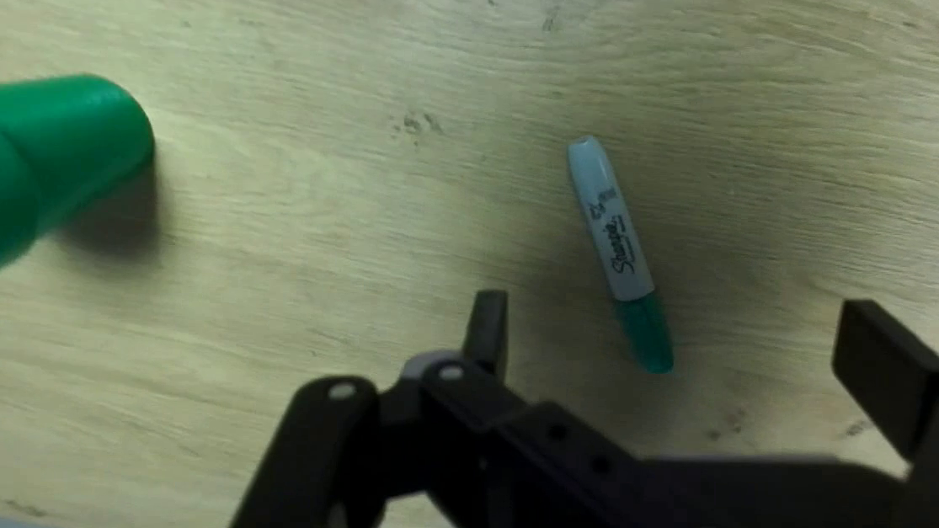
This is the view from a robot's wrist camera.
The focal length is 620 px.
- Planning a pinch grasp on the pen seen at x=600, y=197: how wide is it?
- That'd be about 2.1 centimeters.
